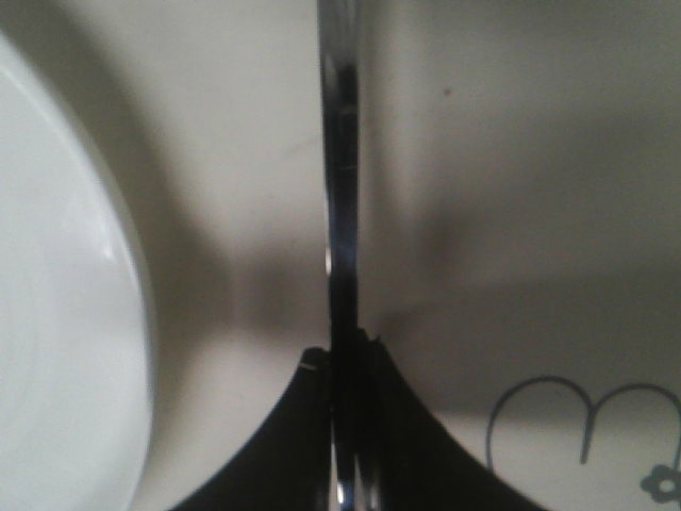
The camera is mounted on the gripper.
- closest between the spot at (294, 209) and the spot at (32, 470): the spot at (294, 209)
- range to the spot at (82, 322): 0.137 meters
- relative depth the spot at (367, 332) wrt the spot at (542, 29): 0.021 meters
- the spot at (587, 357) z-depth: 0.129 meters
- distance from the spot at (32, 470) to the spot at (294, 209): 0.109 meters
